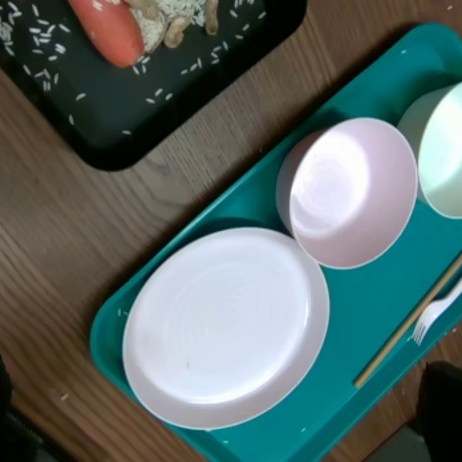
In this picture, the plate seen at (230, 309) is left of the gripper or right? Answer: right
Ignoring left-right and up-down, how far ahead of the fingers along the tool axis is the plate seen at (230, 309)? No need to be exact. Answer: 23 centimeters
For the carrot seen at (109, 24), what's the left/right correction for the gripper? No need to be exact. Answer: 6 centimeters to the left
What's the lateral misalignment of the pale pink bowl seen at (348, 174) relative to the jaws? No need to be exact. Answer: 11 centimeters to the right
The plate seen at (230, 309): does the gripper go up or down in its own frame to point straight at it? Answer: down
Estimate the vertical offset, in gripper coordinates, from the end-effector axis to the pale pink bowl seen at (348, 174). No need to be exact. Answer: 5 centimeters down
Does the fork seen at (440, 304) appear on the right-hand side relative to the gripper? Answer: yes
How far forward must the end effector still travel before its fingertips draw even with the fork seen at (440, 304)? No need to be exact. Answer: 31 centimeters
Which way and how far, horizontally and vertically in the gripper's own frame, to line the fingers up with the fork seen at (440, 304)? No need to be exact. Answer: 25 centimeters to the right and 21 centimeters down
